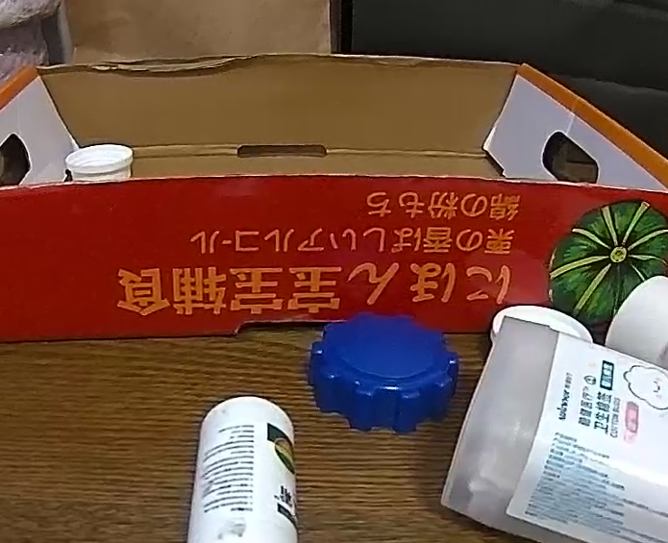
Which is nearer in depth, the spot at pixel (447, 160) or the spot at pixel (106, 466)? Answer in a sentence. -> The spot at pixel (106, 466) is closest.
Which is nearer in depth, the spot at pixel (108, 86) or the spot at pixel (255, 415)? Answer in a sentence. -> The spot at pixel (255, 415) is closest.
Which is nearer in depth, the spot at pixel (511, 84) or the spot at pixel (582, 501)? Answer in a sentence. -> The spot at pixel (582, 501) is closest.
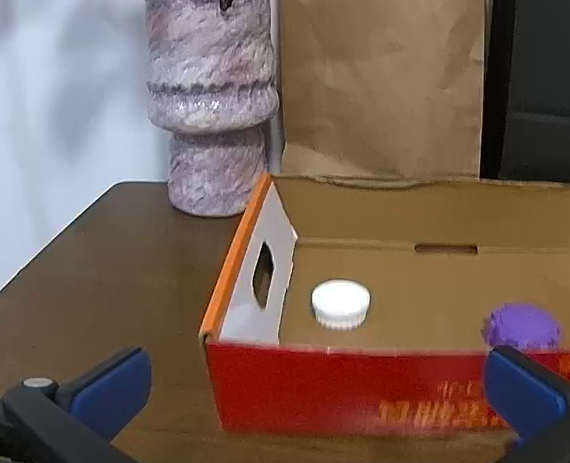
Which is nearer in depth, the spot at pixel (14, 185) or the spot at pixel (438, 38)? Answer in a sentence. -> The spot at pixel (438, 38) is closest.
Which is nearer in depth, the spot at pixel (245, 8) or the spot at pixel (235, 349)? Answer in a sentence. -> The spot at pixel (235, 349) is closest.
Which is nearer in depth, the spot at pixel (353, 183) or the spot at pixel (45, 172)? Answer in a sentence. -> The spot at pixel (353, 183) is closest.
